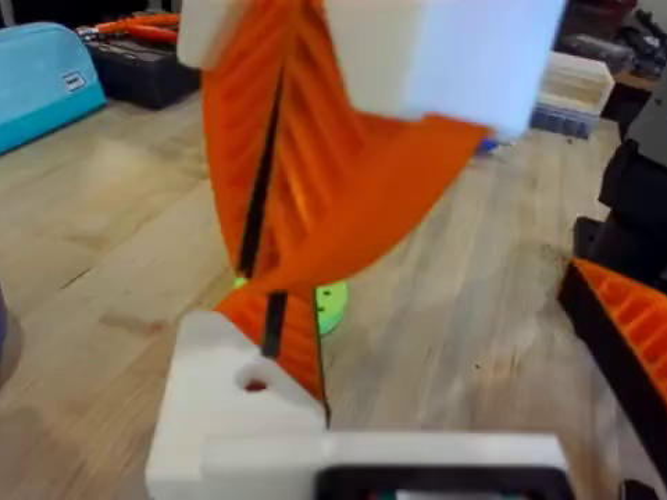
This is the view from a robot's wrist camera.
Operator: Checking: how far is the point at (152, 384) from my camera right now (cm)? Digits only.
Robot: 32.7
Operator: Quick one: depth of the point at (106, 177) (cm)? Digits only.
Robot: 52.0
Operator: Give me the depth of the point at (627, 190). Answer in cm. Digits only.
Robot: 42.3
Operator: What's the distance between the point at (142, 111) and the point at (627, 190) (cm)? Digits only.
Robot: 56.3
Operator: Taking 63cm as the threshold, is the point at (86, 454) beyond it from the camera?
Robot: nope
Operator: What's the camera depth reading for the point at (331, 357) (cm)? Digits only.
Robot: 36.6
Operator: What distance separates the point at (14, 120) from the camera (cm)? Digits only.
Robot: 53.6
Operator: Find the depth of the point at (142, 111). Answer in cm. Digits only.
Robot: 66.1
